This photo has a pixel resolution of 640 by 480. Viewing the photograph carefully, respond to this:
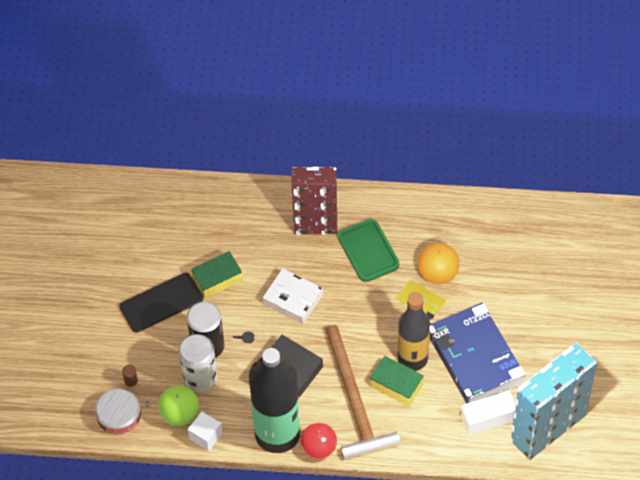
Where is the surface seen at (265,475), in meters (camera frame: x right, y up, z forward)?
(-0.128, -0.552, 4.800)

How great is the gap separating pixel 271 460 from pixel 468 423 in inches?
14.90

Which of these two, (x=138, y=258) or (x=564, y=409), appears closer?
(x=564, y=409)

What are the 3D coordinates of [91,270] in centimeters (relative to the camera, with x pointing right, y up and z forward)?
(-45.7, -6.1, 409.6)

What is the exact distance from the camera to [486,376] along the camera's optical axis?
3916 millimetres

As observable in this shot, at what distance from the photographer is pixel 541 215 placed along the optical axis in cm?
414.3

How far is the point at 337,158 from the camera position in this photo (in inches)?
207.10

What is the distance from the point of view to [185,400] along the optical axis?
3864mm

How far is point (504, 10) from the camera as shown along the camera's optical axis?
5.498 m

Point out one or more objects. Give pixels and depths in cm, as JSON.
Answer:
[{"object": "bottle", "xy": [414, 334], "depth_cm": 384.2}, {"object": "sponge", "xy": [217, 274], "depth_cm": 404.5}]

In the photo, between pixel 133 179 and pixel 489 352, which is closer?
pixel 489 352

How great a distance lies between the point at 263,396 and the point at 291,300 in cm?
37.6

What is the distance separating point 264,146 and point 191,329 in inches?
57.18

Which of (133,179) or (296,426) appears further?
(133,179)

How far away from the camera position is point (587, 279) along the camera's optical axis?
406.3 cm

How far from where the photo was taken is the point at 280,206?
4166mm

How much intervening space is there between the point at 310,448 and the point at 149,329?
43.0 centimetres

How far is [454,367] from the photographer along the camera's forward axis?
3.927 m
